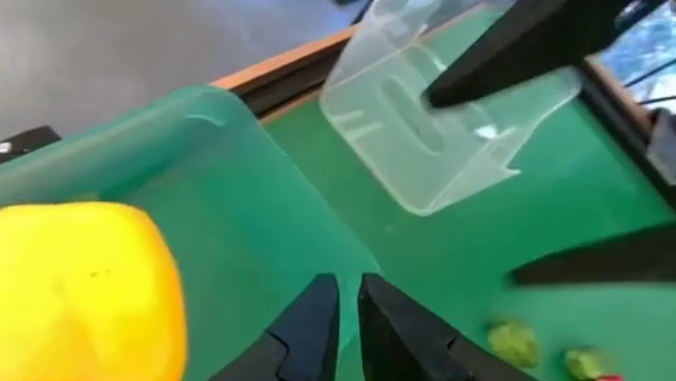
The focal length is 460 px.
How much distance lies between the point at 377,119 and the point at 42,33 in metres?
1.245

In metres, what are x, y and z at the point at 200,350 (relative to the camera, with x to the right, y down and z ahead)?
(-0.066, 0.076, 0.213)

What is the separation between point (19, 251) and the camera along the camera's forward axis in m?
0.129

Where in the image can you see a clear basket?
(420,153)

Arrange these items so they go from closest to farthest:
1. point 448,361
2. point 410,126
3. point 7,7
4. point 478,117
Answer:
point 448,361, point 410,126, point 478,117, point 7,7

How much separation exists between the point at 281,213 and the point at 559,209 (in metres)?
0.330

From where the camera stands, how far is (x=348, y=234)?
207mm

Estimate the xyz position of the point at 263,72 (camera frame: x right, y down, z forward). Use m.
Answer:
(-0.051, -0.080, 0.313)

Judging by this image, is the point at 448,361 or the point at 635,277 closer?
the point at 448,361

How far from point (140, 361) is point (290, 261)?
108mm

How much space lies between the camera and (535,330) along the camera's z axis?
35.1 centimetres

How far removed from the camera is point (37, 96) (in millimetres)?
1098

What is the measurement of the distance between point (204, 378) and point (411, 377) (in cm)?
17.1

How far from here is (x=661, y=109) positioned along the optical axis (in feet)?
2.341

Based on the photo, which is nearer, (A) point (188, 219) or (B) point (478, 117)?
(A) point (188, 219)

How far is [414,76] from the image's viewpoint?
27.9cm

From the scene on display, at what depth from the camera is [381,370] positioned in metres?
0.079

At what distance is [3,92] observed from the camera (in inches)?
41.50
